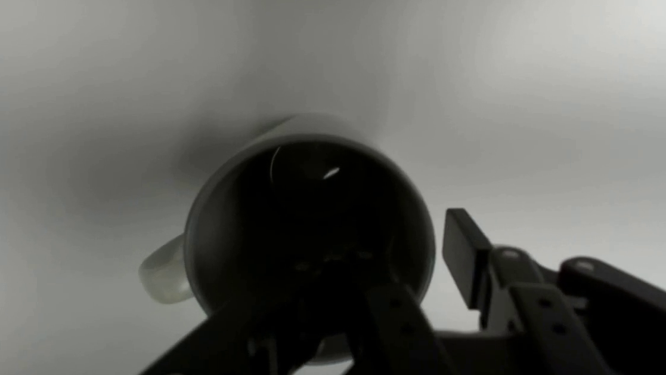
Comparing the spot at <117, 331> with the spot at <338, 134>, the object at greater depth is the spot at <117, 331>.
Comparing the spot at <412, 35> with the spot at <32, 319>, the object at greater depth is the spot at <32, 319>.
Comparing the spot at <90, 200> with the spot at <422, 351>, the object at greater depth is the spot at <90, 200>.
From the spot at <128, 157> to the spot at <338, 134> it is 7 inches.
Measured from the camera, the spot at <128, 157> is 10 inches away.
The Euclidean distance from the spot at <422, 351> to the spot at <90, 200> measures 10 inches.
